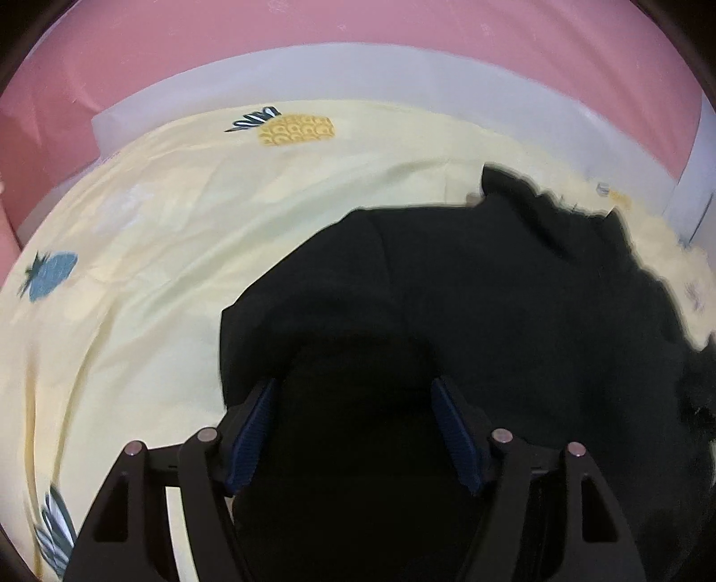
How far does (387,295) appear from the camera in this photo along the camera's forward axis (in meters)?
0.14

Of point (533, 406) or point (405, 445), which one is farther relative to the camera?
point (533, 406)

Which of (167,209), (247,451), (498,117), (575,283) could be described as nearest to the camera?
(247,451)

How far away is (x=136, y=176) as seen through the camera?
0.28 meters

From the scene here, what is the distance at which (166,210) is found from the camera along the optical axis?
24.0 cm

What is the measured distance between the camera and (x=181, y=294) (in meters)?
0.18

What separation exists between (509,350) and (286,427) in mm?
116

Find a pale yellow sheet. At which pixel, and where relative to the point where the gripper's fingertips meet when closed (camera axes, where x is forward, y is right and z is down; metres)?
(188, 251), offset (0.075, -0.145, -0.084)

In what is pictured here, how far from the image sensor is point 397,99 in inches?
15.62

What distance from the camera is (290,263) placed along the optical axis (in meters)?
0.14

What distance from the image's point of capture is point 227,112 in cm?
38.3

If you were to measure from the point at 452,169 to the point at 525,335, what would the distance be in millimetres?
253

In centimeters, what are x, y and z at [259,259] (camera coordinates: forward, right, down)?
(20.5, -7.5, -3.8)

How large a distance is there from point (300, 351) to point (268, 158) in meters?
0.29

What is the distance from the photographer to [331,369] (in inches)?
4.17

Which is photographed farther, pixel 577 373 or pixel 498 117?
pixel 498 117

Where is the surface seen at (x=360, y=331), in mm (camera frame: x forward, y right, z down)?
(116, 2, 10)

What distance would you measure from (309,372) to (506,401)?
9.6cm
